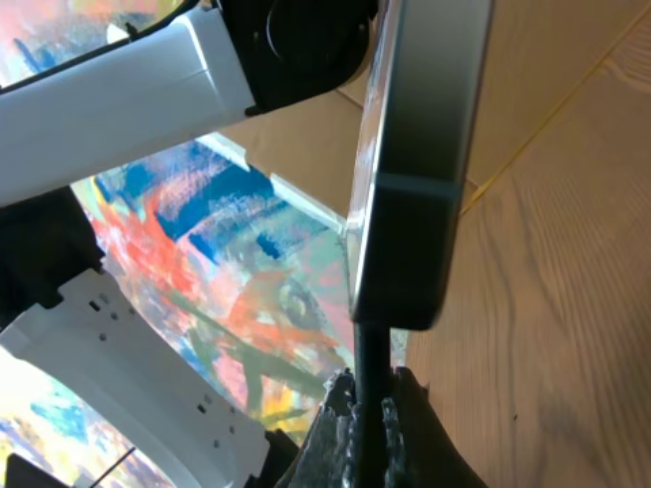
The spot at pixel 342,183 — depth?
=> 80 centimetres
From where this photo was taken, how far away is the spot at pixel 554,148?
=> 57 centimetres
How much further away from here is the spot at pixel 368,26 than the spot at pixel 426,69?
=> 16 centimetres
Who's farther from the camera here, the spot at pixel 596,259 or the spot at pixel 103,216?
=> The spot at pixel 103,216
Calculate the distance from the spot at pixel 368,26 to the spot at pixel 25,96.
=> 18 centimetres
